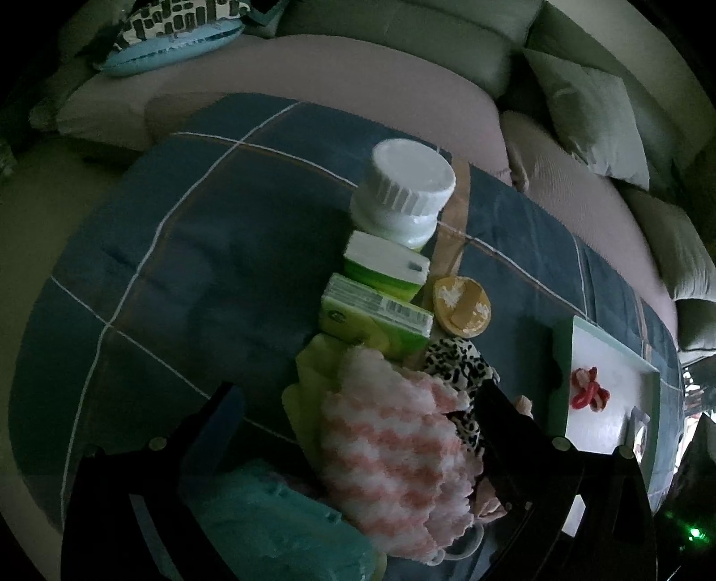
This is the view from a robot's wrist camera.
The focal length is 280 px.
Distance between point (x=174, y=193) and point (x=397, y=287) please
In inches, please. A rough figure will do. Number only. 8
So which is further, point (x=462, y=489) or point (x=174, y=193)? point (x=174, y=193)
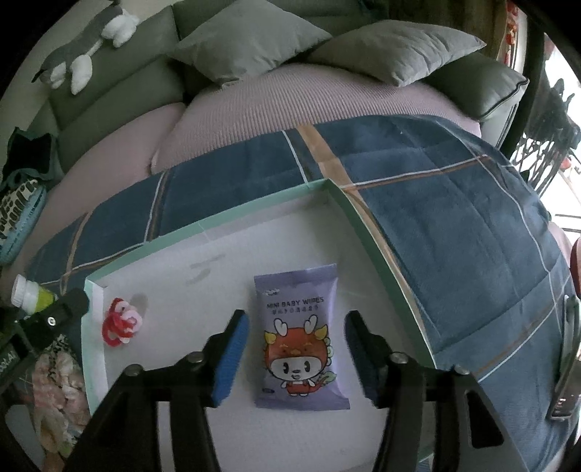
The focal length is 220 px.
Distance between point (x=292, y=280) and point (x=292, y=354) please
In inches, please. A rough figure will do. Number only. 2
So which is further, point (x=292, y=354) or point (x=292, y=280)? point (x=292, y=280)
